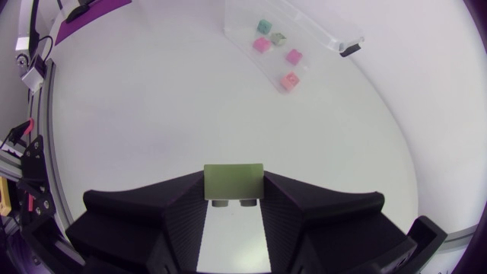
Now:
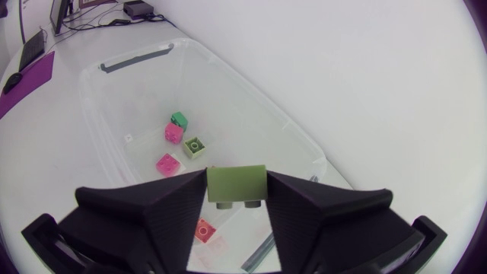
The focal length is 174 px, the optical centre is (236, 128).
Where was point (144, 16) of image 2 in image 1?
out of view
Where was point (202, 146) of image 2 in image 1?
[284, 37]
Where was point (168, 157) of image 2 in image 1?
[263, 38]
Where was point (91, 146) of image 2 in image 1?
[194, 31]
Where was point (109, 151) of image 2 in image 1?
[212, 34]
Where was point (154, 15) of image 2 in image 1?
out of view
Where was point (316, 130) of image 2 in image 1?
[358, 54]
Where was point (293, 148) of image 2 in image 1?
[347, 31]
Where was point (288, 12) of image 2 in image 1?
out of view
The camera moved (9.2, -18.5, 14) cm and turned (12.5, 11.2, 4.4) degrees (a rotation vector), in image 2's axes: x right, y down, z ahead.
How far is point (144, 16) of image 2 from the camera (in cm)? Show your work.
In image 1: out of view, so can't triangulate
Depth by eye ≈ 64.4 cm
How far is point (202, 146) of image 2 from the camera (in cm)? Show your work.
In image 1: (284, 37)
Lens distortion: too large to triangulate
Depth by eye ≈ 32.4 cm
